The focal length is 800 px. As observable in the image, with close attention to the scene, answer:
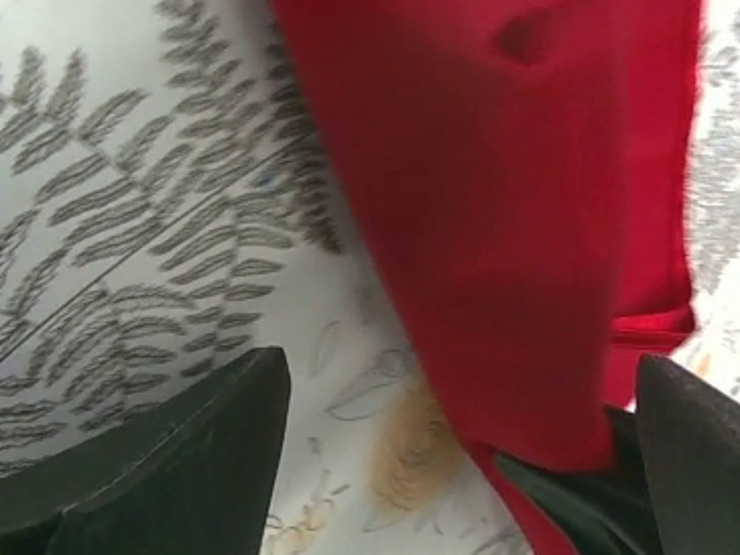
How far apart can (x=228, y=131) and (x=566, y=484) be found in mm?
123

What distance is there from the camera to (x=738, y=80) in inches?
11.18

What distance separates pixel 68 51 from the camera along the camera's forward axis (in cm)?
11.5

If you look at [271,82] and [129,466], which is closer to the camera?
[129,466]

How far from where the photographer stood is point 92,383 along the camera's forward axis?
0.136m

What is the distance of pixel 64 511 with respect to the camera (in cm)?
7.8

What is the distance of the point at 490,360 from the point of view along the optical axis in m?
0.176

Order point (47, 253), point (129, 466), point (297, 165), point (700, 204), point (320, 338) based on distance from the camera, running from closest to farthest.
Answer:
point (129, 466)
point (47, 253)
point (297, 165)
point (320, 338)
point (700, 204)

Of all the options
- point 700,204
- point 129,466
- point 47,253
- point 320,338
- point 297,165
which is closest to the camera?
point 129,466

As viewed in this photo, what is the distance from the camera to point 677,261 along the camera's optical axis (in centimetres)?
26.7

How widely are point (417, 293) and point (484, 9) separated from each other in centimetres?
6.3

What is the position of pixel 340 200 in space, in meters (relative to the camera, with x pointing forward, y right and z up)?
(0.162, -0.006, 0.016)

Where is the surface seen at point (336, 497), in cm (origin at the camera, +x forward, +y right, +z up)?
(19.6, -0.8, -5.3)

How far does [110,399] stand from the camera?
0.459ft

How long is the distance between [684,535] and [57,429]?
0.325ft

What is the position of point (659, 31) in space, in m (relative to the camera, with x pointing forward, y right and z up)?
(0.223, 0.084, 0.072)

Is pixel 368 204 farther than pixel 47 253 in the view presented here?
Yes

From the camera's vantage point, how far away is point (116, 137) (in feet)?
0.407

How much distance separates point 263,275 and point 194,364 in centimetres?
2.1

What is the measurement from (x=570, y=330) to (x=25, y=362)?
0.101 m

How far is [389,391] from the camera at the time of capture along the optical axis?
0.196 m

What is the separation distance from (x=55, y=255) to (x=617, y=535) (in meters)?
0.144
